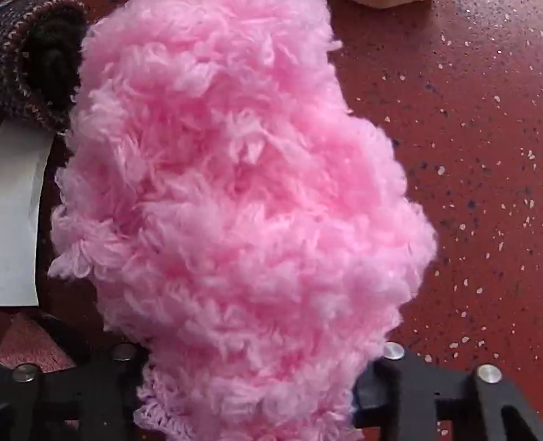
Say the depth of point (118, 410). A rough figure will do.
about 6 cm
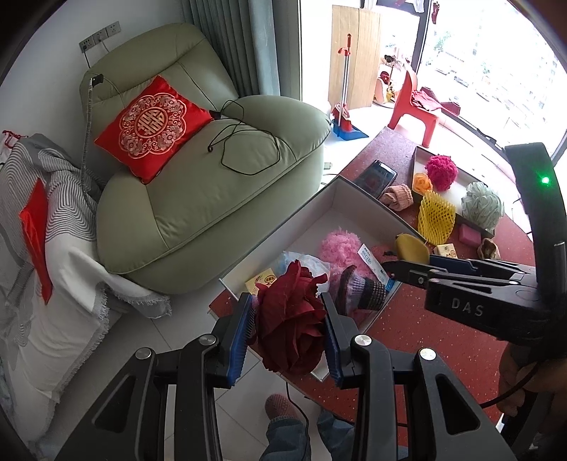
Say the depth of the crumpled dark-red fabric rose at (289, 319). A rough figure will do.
about 9 cm
